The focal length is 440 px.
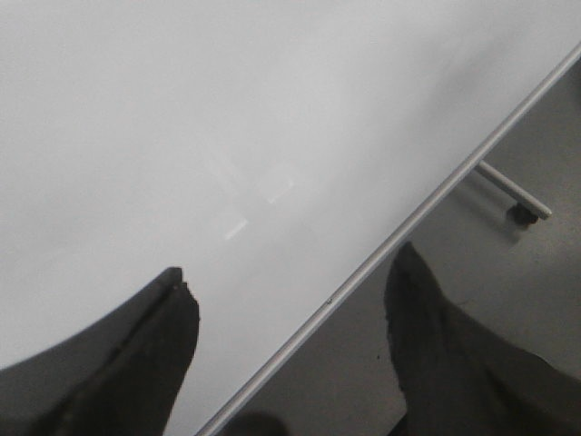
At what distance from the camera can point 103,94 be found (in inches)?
10.38

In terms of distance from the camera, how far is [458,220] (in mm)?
1141

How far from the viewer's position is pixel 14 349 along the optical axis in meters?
0.277

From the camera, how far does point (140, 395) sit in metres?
0.085

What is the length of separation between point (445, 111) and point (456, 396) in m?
0.410

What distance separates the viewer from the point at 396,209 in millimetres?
449

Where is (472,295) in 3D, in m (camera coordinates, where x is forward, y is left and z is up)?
(1.059, -0.428, -0.231)

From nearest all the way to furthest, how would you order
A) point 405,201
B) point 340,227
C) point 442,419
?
point 442,419 < point 340,227 < point 405,201

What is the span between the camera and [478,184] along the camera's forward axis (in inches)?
46.43

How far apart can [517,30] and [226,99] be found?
0.346 meters

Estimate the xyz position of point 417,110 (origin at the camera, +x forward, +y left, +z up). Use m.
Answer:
(0.423, -0.119, 0.083)

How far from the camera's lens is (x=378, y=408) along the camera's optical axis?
38.02 inches

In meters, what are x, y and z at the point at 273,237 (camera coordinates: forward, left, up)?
(0.371, 0.015, -0.033)

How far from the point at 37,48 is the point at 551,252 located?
3.828 ft

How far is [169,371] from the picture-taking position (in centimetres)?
10.0

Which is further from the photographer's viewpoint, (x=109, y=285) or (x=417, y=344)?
(x=109, y=285)

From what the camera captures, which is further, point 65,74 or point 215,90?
point 215,90

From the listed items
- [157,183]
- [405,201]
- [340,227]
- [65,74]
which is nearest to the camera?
[65,74]

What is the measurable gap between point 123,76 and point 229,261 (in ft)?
0.516

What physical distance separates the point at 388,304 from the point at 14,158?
0.227 m

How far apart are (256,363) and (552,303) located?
0.908 metres

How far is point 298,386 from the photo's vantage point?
0.985 meters

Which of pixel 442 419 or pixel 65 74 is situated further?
pixel 65 74
